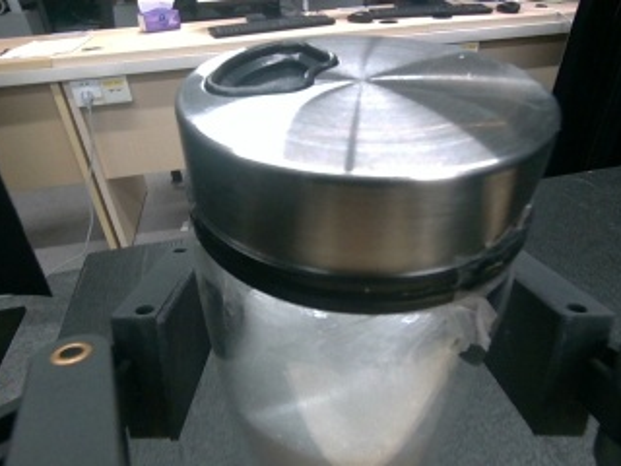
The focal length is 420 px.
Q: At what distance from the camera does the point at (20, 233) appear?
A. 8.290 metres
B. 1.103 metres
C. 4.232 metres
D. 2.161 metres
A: B.
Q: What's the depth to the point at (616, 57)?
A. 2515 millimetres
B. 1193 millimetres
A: B.
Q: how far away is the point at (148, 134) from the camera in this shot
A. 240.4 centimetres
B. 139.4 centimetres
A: B.
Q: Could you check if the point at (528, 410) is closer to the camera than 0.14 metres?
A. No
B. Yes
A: B.
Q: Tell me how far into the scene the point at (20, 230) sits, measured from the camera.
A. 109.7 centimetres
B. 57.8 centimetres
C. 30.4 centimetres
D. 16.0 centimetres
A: A.
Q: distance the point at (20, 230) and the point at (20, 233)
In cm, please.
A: 1.3 centimetres
